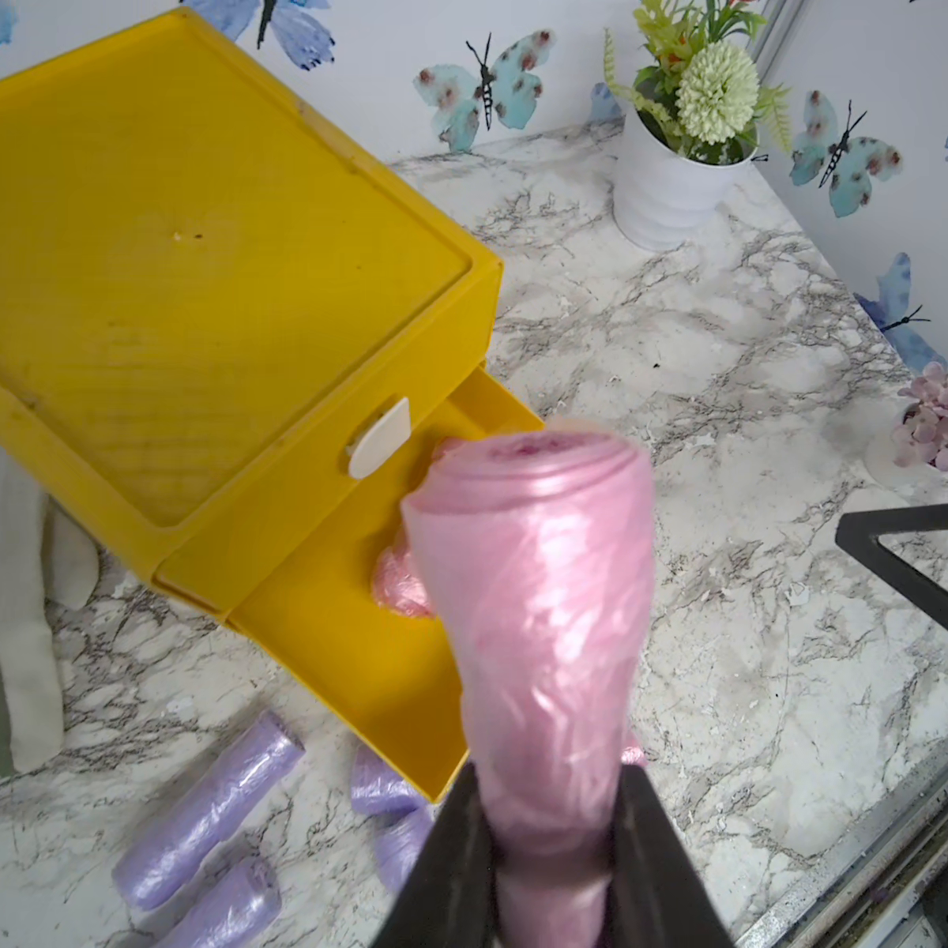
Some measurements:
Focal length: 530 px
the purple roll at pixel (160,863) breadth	3.5 centimeters.
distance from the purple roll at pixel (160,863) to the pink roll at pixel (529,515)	35.9 centimeters.
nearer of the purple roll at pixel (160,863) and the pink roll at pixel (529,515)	The pink roll.
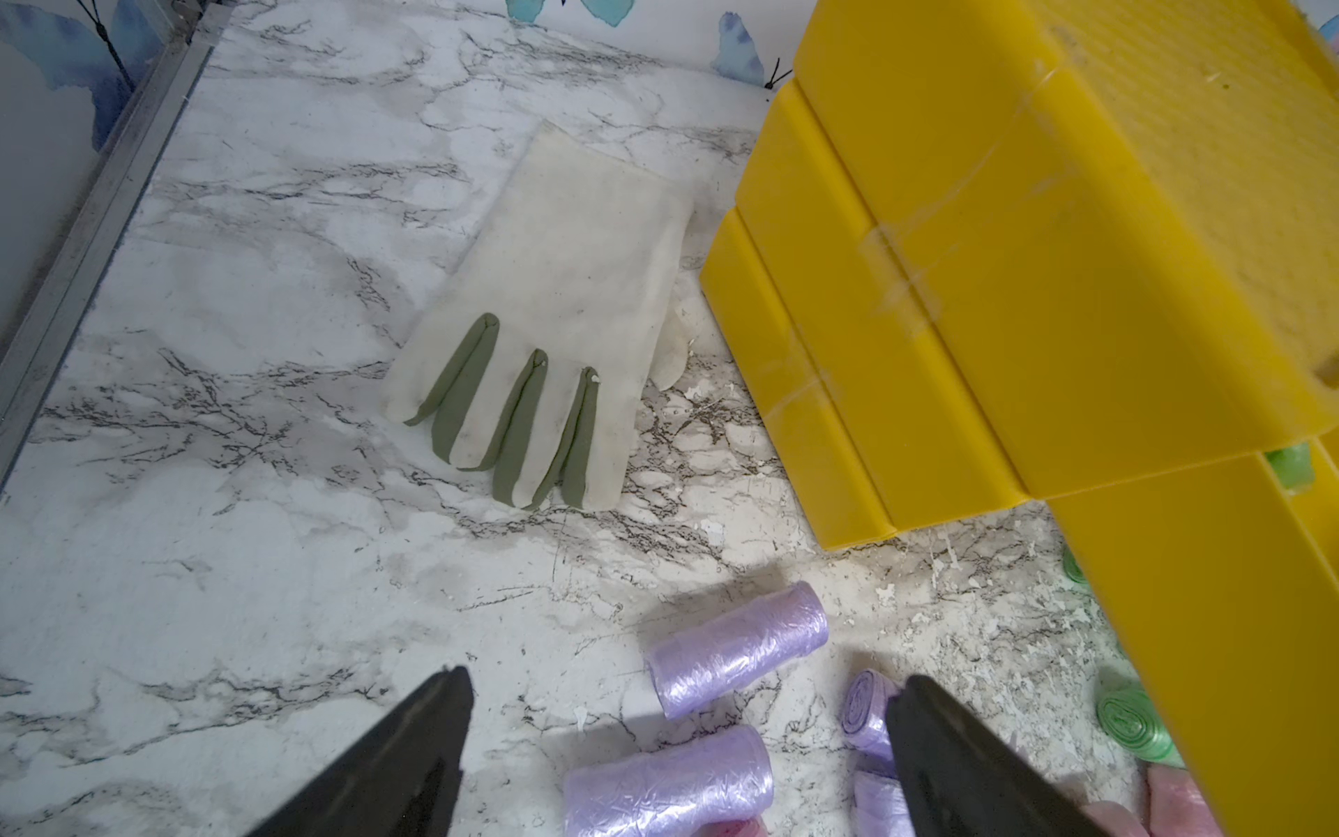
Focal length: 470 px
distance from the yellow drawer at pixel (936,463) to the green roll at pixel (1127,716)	24.9 centimeters.
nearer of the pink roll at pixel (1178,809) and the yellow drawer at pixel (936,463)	The yellow drawer.
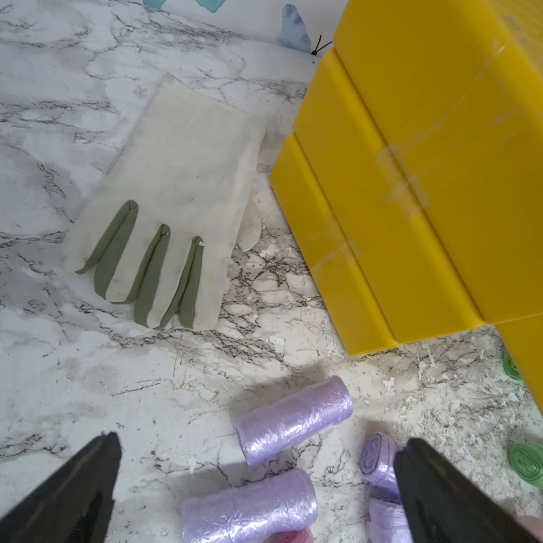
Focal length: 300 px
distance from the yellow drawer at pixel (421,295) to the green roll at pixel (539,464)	24.7 centimeters.
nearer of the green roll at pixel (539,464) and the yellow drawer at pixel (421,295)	The yellow drawer.
